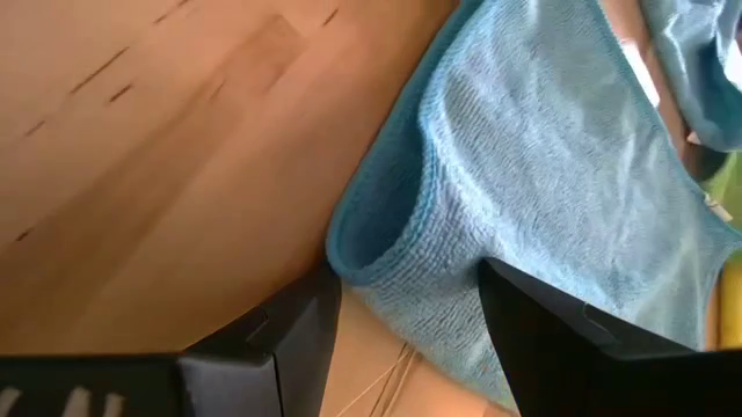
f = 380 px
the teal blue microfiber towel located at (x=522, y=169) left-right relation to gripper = right
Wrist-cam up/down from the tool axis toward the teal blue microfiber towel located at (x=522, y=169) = up
